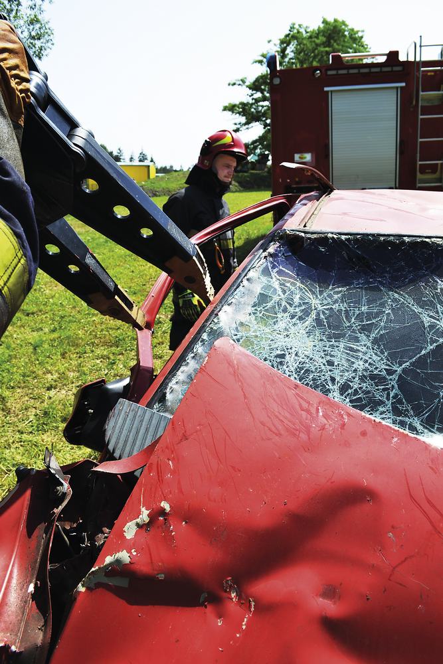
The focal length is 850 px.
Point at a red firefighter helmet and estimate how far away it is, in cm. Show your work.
Position in the image: (222, 146)
Edges: (198, 157), (242, 141)
Span in the image = √((242 - 198)² + (157 - 141)²) = 47 px
Real span ≈ 26.7 cm
Depth = focal length · real span / span in the image = 850 · 26.7 / 47 = 482.9 cm
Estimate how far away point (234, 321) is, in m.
3.105
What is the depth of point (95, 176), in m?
2.908
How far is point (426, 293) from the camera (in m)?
3.060
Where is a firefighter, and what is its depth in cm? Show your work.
Position in the image: (203, 215)
Edges: (173, 348), (221, 129)
Span in the image = √((221 - 173)² + (348 - 129)²) = 224 px
Real span ≈ 129.2 cm
Depth = focal length · real span / span in the image = 850 · 129.2 / 224 = 490.3 cm
